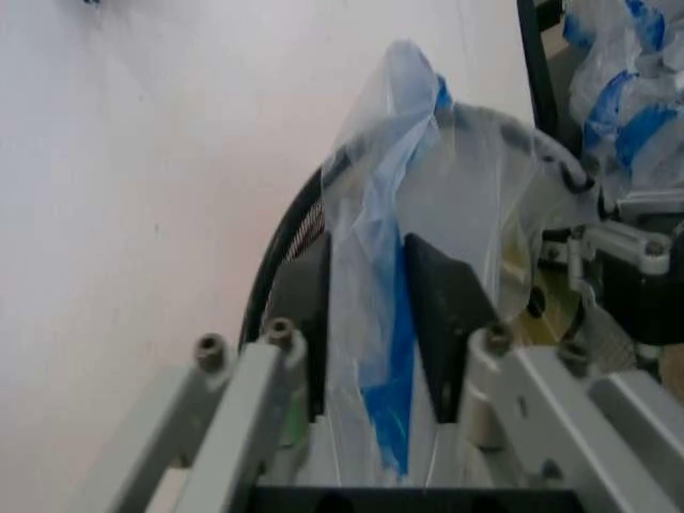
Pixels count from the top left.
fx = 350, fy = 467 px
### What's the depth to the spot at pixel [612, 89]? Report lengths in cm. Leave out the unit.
65.8

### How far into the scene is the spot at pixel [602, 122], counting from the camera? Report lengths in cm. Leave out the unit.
67.8

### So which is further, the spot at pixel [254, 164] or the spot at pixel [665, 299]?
spot at pixel [254, 164]

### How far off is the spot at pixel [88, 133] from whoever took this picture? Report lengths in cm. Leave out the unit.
31.8

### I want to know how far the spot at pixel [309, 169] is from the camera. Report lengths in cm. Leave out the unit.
42.0

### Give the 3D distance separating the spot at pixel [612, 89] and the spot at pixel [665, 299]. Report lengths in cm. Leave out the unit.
67.9

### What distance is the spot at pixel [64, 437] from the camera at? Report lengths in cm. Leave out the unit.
34.8

